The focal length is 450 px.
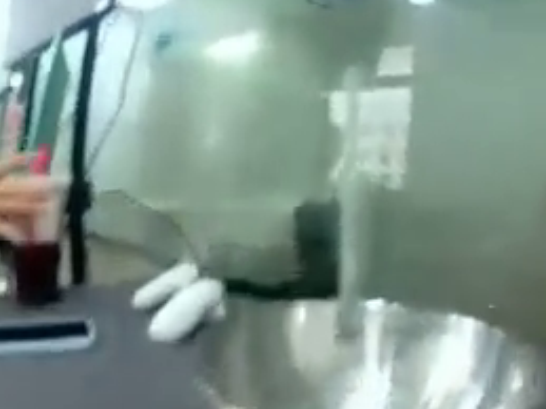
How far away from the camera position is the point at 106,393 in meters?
0.347

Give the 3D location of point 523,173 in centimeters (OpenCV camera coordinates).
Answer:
(32.8, -4.6, 51.9)

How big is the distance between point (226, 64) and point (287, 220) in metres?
0.392

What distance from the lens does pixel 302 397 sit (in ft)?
0.928

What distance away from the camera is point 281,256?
0.861m

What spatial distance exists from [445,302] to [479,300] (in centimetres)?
5.7

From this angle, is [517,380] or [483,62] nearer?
[517,380]

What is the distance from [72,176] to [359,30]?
643 mm

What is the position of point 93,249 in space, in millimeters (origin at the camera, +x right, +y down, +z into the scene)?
(-650, 150, 1507)

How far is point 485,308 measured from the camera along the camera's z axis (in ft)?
1.846

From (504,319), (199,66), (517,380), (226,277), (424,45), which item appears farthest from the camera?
(199,66)

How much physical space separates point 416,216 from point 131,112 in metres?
0.967

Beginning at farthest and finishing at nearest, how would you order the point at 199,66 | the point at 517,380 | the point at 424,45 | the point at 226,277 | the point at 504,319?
the point at 199,66
the point at 226,277
the point at 424,45
the point at 504,319
the point at 517,380

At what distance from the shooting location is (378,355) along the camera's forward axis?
0.994ft

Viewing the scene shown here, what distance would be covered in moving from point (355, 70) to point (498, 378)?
587mm

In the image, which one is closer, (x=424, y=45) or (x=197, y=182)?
(x=424, y=45)

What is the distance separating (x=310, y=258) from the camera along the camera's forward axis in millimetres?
806

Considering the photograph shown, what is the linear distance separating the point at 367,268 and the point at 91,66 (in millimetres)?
706

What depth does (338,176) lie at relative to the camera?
2.477 ft

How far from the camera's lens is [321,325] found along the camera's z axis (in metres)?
0.317

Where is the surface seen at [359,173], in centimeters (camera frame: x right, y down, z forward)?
(14.2, -5.1, 72.3)

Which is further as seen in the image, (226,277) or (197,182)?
(197,182)

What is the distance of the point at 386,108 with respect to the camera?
26.63 inches
